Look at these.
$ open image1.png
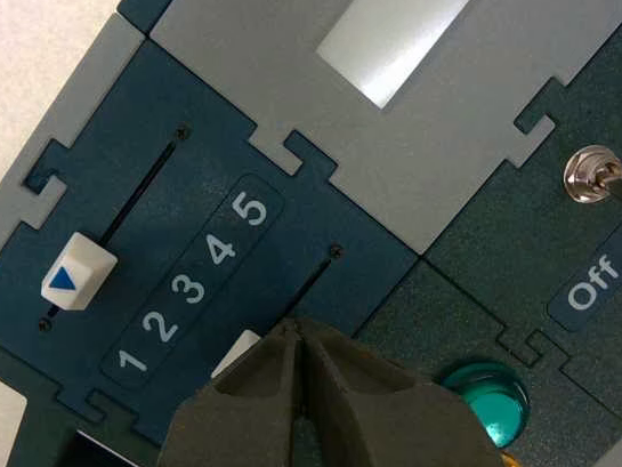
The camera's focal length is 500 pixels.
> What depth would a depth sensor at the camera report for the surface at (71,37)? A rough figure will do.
20 centimetres
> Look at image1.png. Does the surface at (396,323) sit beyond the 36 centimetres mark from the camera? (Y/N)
N
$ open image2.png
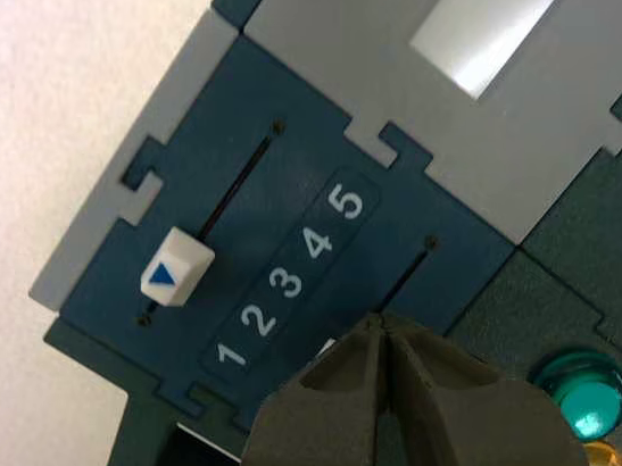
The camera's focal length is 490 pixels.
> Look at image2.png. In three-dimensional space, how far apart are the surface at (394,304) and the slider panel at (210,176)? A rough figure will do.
7 centimetres
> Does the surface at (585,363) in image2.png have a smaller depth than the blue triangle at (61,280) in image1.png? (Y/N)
N
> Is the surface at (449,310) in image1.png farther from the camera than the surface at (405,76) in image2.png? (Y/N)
Y
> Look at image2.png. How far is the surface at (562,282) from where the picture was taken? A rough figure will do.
15 centimetres
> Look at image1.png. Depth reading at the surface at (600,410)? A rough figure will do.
17 centimetres
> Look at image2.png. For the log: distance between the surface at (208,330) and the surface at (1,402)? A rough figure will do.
18 centimetres
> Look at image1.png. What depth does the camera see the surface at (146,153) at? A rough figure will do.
14 centimetres
